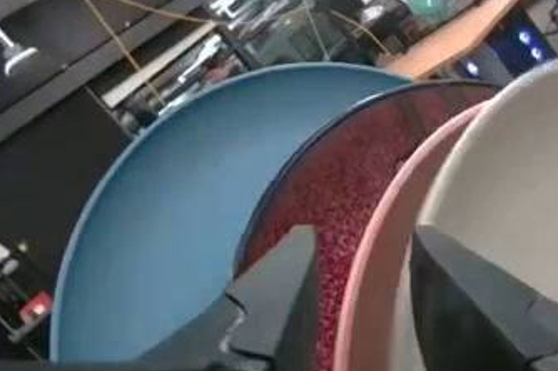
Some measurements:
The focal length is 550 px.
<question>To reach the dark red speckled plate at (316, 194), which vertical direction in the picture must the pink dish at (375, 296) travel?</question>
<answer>Up</answer>
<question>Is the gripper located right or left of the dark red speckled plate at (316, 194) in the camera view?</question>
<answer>Right</answer>
